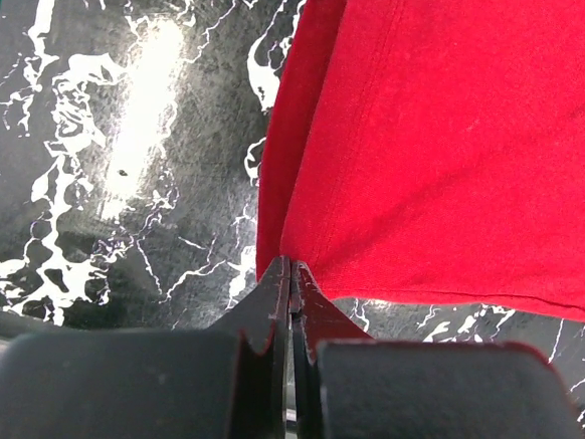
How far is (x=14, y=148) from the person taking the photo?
7.51 inches

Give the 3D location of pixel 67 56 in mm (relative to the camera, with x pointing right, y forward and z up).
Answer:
(-102, 177, 74)

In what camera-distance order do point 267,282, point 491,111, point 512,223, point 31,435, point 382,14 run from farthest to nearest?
point 512,223
point 491,111
point 382,14
point 267,282
point 31,435

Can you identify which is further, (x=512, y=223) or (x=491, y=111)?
(x=512, y=223)

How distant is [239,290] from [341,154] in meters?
0.105

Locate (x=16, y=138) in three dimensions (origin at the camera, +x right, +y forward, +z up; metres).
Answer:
(-0.134, 0.189, 0.039)

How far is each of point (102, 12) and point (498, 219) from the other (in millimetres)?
219

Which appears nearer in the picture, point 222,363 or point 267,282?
point 222,363

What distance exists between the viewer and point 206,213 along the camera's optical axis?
0.703 ft

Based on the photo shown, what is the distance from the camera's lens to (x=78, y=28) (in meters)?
0.173

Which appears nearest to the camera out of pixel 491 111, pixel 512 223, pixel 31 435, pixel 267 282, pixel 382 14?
pixel 31 435

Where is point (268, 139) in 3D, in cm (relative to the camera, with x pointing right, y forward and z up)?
(-1.1, 18.0, 3.7)

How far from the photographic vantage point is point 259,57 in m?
0.184

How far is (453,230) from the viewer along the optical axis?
8.25 inches

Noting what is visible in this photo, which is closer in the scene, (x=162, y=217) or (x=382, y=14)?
(x=382, y=14)

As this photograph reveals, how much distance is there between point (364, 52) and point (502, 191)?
10.5 centimetres

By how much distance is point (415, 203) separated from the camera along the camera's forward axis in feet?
0.664

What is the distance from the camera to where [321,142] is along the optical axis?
18.2 cm

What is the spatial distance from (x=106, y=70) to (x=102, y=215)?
7.4 cm

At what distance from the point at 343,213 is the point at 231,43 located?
0.314 ft

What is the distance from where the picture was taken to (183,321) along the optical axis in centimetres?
24.2

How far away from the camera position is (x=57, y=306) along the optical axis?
0.752ft

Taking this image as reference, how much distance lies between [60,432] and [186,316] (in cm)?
22.1
